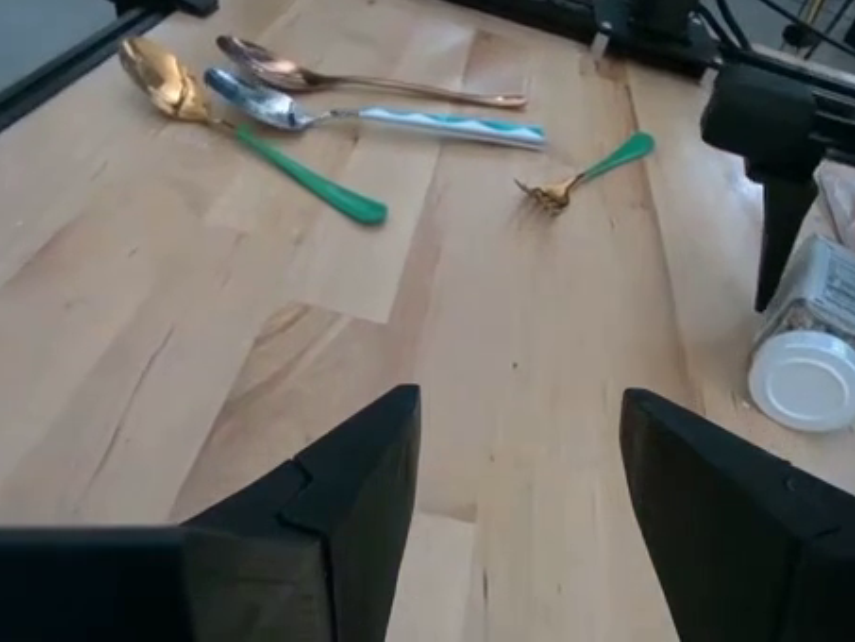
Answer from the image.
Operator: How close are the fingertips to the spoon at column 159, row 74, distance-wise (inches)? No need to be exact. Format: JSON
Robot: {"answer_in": 11}
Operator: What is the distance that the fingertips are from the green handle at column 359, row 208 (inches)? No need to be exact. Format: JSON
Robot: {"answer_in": 7}
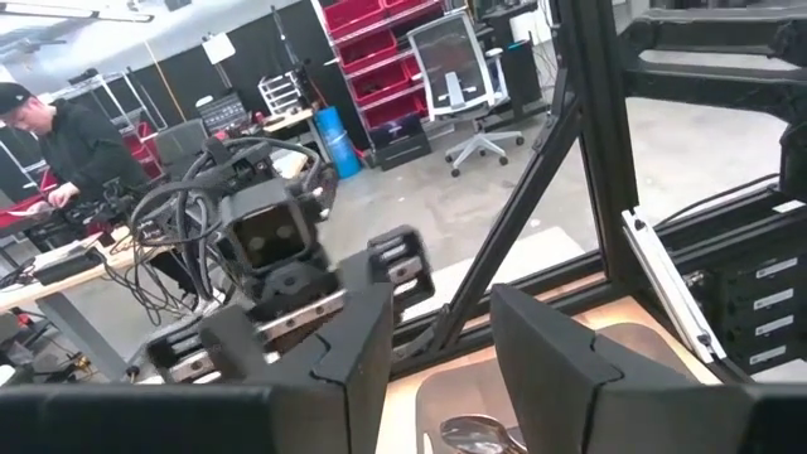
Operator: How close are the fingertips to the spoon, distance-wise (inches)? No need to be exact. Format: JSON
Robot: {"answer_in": 10}
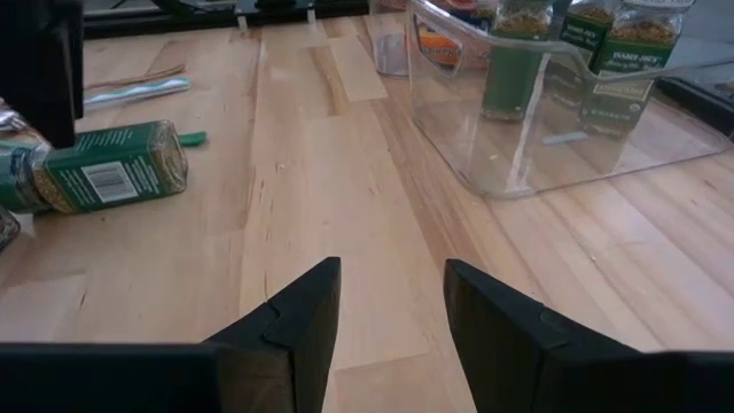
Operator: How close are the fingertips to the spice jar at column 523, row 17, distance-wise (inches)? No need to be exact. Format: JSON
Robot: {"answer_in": 8}
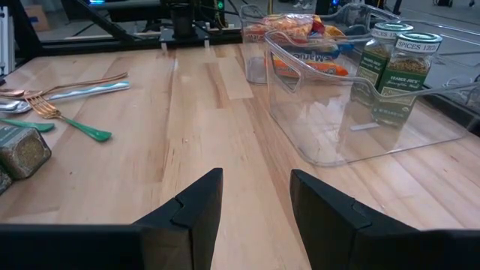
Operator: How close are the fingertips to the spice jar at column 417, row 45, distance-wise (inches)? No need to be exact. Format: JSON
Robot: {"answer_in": 10}
